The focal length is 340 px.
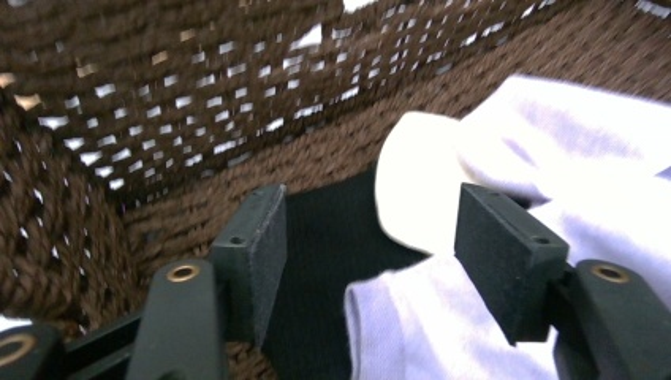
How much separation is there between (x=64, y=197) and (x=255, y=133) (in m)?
0.099

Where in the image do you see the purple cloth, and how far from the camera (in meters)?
(570, 143), 0.146 meters

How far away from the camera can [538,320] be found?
7.1 centimetres

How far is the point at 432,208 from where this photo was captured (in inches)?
6.26

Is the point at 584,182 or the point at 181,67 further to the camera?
the point at 181,67

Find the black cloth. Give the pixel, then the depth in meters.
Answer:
(333,238), 0.163 meters

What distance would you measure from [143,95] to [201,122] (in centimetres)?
3.1

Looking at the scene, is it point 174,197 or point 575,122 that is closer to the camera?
point 575,122

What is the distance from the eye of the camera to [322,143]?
0.205m

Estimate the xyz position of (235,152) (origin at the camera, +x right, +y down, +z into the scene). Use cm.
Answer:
(-6.0, -2.2, 20.3)

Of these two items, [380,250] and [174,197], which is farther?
[174,197]

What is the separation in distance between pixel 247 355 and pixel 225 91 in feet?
0.403

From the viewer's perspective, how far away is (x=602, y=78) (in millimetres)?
219

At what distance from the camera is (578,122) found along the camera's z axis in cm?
14.6

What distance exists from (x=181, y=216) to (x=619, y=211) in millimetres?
192

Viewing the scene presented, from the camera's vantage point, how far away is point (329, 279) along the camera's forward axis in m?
0.154

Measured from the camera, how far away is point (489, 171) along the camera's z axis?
0.156m

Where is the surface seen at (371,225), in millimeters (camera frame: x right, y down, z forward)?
(17, 17, 165)

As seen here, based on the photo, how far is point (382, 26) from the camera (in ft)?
0.606
